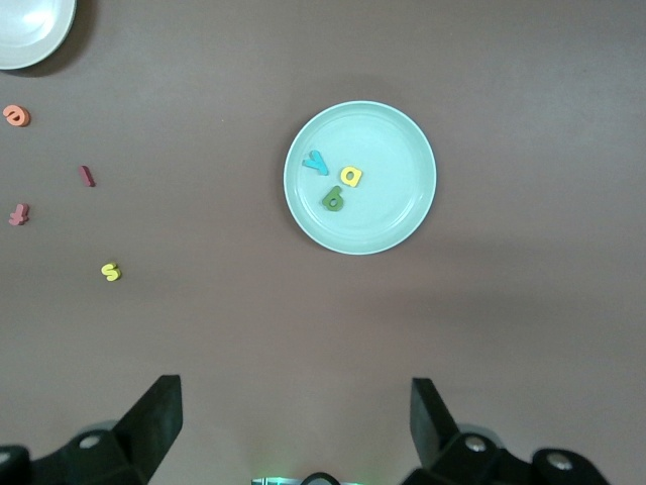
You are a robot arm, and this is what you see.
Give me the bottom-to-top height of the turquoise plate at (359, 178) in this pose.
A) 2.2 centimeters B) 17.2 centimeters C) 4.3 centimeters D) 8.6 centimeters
A)
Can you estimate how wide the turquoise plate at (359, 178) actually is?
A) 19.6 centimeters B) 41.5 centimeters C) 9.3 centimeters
A)
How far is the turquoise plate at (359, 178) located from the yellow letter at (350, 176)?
1.3 centimeters
